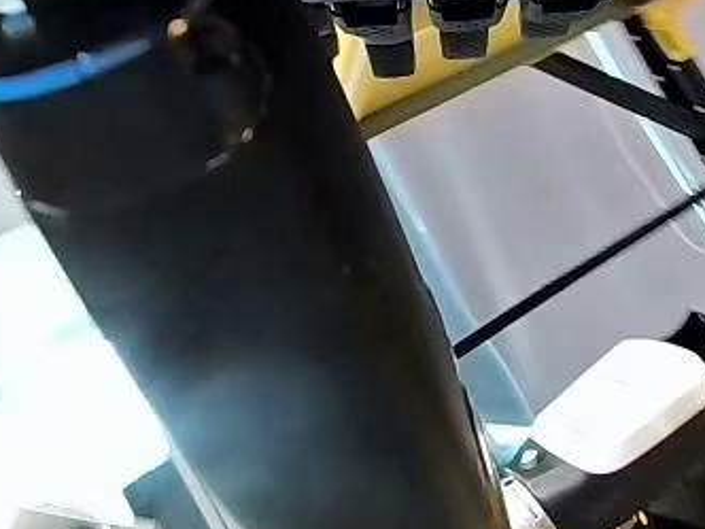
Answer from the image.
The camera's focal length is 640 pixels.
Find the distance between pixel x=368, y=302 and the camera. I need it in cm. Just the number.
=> 6.7
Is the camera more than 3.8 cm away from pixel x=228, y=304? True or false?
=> True
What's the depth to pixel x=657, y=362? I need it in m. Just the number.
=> 0.286
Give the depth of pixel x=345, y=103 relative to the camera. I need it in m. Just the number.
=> 0.065
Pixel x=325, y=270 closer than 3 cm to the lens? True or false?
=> False
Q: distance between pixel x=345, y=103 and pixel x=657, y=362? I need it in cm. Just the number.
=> 26.9
